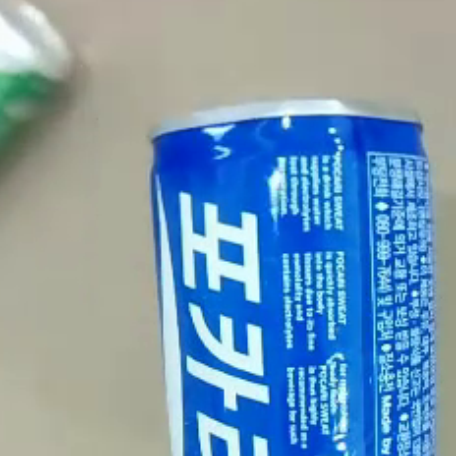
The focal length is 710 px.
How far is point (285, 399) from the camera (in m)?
0.101
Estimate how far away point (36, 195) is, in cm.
28.3
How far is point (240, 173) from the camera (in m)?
0.097
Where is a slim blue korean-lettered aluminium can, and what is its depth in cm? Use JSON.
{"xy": [293, 401], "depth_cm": 10.1}
